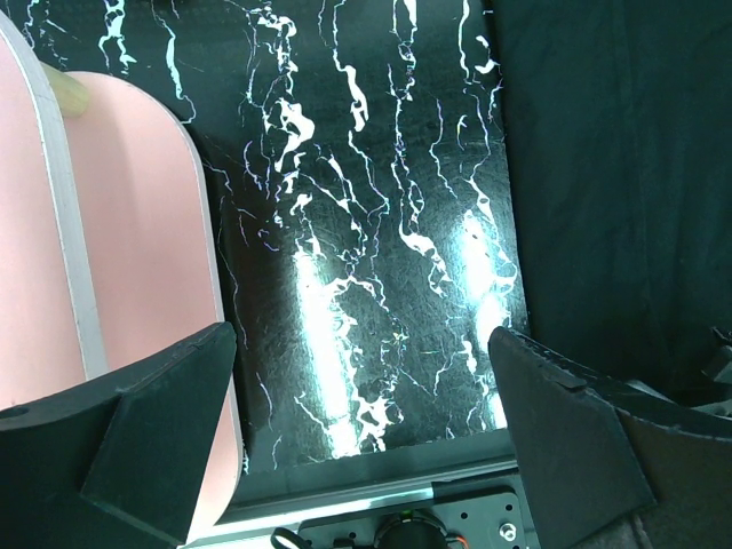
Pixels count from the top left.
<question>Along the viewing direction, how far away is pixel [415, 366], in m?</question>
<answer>0.386 m.</answer>
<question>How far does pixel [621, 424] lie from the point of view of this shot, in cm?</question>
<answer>7.5 cm.</answer>
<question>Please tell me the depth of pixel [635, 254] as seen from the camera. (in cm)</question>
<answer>37.0 cm.</answer>
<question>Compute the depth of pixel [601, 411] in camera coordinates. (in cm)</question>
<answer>8.2 cm.</answer>
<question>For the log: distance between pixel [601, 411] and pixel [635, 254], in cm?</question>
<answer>34.3 cm.</answer>
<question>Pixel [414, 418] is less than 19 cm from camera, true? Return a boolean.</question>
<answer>False</answer>
